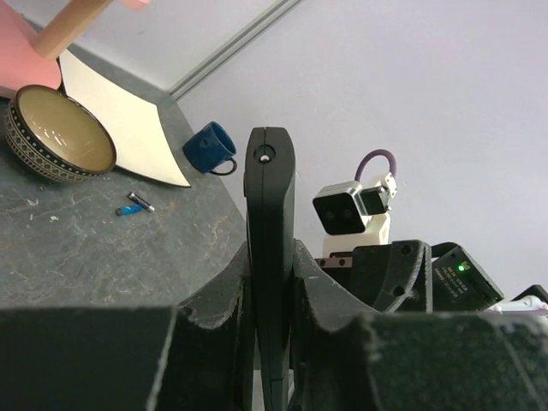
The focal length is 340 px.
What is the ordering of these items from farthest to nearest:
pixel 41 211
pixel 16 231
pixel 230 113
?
pixel 230 113 → pixel 41 211 → pixel 16 231

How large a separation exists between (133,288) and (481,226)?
0.704 metres

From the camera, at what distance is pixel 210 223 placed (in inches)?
25.89

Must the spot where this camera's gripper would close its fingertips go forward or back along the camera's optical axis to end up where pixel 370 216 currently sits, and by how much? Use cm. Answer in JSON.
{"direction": "forward", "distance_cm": 14.5}

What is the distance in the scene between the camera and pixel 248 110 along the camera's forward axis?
865 mm

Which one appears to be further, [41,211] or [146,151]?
[146,151]

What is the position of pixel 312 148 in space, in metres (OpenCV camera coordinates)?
(0.082, -0.141, 0.823)

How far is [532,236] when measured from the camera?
0.705 m

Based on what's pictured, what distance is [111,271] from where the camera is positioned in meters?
0.378

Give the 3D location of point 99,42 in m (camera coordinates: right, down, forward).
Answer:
(-0.351, -0.320, 0.648)

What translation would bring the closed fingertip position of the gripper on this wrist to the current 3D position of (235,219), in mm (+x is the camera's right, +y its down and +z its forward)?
(-98, 12, 628)

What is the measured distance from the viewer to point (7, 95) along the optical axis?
1.213 feet

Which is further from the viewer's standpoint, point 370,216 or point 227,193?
point 227,193

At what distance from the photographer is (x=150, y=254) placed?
0.450 m

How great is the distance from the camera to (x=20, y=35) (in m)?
0.423

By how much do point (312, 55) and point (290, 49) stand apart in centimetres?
5.8

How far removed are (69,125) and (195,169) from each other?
35.7cm

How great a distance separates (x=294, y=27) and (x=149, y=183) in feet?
1.832

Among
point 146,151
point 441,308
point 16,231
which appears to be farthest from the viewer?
point 146,151

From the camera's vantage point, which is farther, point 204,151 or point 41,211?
point 204,151

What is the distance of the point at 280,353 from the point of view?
12.0 cm

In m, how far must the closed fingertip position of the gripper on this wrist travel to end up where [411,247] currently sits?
0.124

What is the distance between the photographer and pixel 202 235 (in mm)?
601

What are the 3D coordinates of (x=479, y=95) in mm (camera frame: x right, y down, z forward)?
(437, -242, 725)

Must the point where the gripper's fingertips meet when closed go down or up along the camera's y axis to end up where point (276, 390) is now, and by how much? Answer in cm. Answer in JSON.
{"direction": "down", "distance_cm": 6.1}

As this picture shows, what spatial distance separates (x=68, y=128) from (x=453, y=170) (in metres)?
0.727
